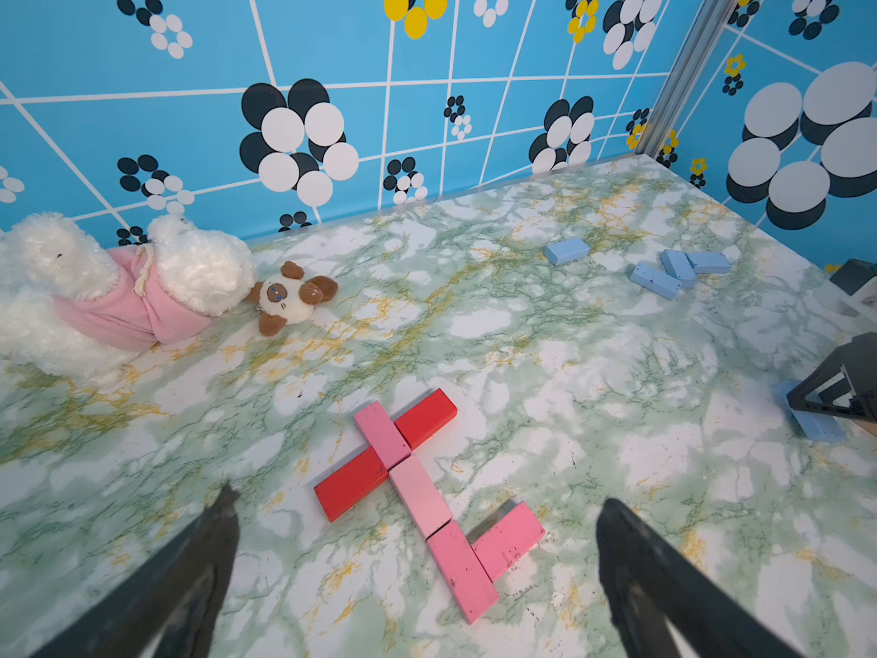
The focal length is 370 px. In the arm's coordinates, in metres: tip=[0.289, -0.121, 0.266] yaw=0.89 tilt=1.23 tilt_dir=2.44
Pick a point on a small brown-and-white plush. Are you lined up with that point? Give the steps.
Small brown-and-white plush: at (285, 295)
Going straight down, the gripper lands at: (395, 628)
Offset right in the picture ~ -0.140 m
Offset up in the picture ~ 0.288 m
Picture right, in the arm's axes = (cos(yaw), sin(yaw)) = (cos(0.89), sin(0.89)) = (0.629, 0.777)
Picture up, in the arm's axes = (-sin(yaw), cos(yaw)) = (-0.777, 0.629)
Move = offset right * picture right + offset up * picture up = -0.140 * (0.629, 0.777) + 0.288 * (-0.777, 0.629) = (-0.312, 0.072) m
Goal = tip + move = (0.289, -0.121) + (-0.312, 0.072) = (-0.023, -0.049) m
Distance to move = sqrt((-0.312)**2 + 0.072**2) = 0.320 m
Lined up (within 0.02 m)? 0.320 >= 0.02, so no
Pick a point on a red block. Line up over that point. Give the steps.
Red block: at (428, 417)
Going straight down, the gripper lands at: (395, 628)
Offset right in the picture ~ 0.030 m
Offset up in the picture ~ 0.158 m
Picture right, in the arm's axes = (cos(yaw), sin(yaw)) = (cos(0.89), sin(0.89)) = (0.629, 0.777)
Picture up, in the arm's axes = (-sin(yaw), cos(yaw)) = (-0.777, 0.629)
Move = offset right * picture right + offset up * picture up = 0.030 * (0.629, 0.777) + 0.158 * (-0.777, 0.629) = (-0.104, 0.123) m
Goal = tip + move = (0.289, -0.121) + (-0.104, 0.123) = (0.185, 0.002) m
Distance to move = sqrt((-0.104)**2 + 0.123**2) = 0.161 m
Lined up to begin with (within 0.02 m)? 0.161 >= 0.02, so no
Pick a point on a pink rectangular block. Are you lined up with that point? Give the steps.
Pink rectangular block: at (472, 588)
Going straight down, the gripper lands at: (395, 628)
Offset right in the picture ~ 0.061 m
Offset up in the picture ~ 0.022 m
Picture right, in the arm's axes = (cos(yaw), sin(yaw)) = (cos(0.89), sin(0.89)) = (0.629, 0.777)
Picture up, in the arm's axes = (-sin(yaw), cos(yaw)) = (-0.777, 0.629)
Move = offset right * picture right + offset up * picture up = 0.061 * (0.629, 0.777) + 0.022 * (-0.777, 0.629) = (0.021, 0.061) m
Goal = tip + move = (0.289, -0.121) + (0.021, 0.061) = (0.310, -0.060) m
Distance to move = sqrt(0.021**2 + 0.061**2) = 0.065 m
Lined up (within 0.02 m)? 0.065 >= 0.02, so no
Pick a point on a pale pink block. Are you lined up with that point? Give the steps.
Pale pink block: at (377, 426)
Going straight down, the gripper lands at: (395, 628)
Offset right in the picture ~ -0.022 m
Offset up in the picture ~ 0.147 m
Picture right, in the arm's axes = (cos(yaw), sin(yaw)) = (cos(0.89), sin(0.89)) = (0.629, 0.777)
Picture up, in the arm's axes = (-sin(yaw), cos(yaw)) = (-0.777, 0.629)
Move = offset right * picture right + offset up * picture up = -0.022 * (0.629, 0.777) + 0.147 * (-0.777, 0.629) = (-0.128, 0.075) m
Goal = tip + move = (0.289, -0.121) + (-0.128, 0.075) = (0.161, -0.046) m
Distance to move = sqrt((-0.128)**2 + 0.075**2) = 0.148 m
Lined up (within 0.02 m)? 0.148 >= 0.02, so no
